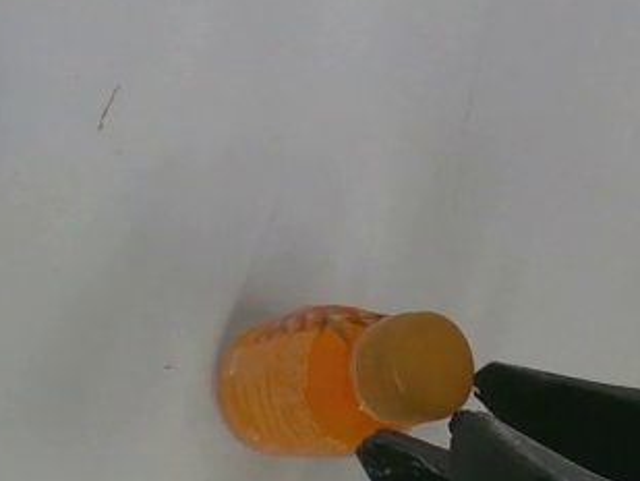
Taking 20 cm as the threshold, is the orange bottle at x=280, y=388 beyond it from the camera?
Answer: yes
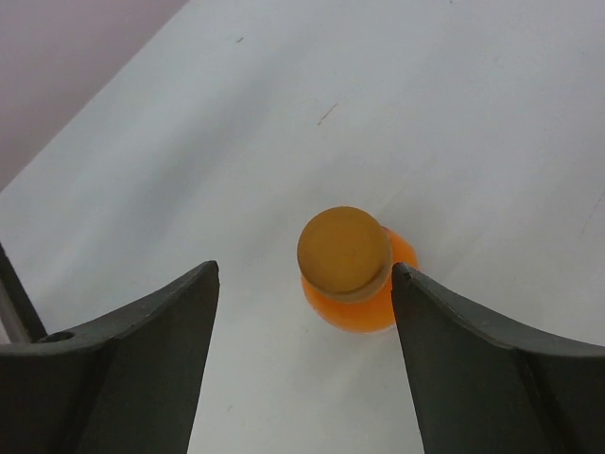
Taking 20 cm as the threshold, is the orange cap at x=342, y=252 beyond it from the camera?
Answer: no
